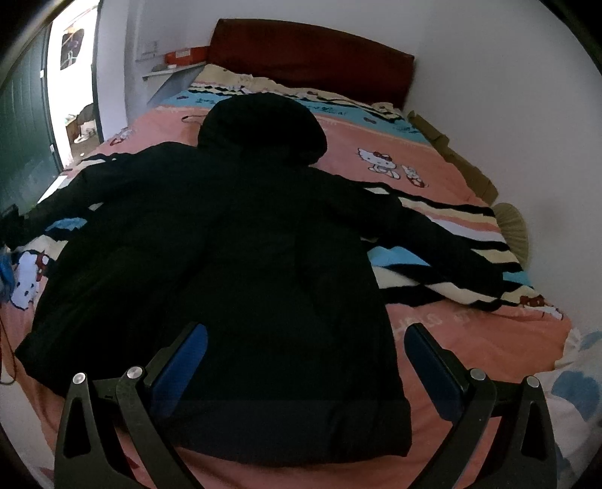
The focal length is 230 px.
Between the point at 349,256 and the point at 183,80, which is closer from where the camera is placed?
the point at 349,256

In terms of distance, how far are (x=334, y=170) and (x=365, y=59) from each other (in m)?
1.25

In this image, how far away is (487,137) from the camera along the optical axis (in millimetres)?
663

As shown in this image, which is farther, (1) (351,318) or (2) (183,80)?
(2) (183,80)

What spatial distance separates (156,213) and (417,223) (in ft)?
1.51

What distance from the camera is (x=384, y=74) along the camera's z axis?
1.19m

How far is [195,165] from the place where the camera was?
415mm

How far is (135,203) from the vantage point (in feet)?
1.04

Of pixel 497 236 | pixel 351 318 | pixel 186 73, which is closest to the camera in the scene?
pixel 351 318

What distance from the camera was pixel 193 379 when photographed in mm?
154

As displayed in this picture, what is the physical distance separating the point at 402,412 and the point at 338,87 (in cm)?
171.5

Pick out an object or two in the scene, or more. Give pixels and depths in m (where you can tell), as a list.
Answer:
- red headboard [312,52]
- black hooded jacket [233,256]: 0.283 m

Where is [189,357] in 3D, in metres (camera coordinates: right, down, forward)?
(-0.051, 0.044, 0.085)

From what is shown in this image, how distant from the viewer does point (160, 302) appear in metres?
0.20

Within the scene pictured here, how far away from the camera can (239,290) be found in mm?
238

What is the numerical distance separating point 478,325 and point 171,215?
0.55 metres

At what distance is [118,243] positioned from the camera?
25.1 cm

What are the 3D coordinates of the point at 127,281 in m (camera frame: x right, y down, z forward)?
(-0.197, 0.029, 0.200)
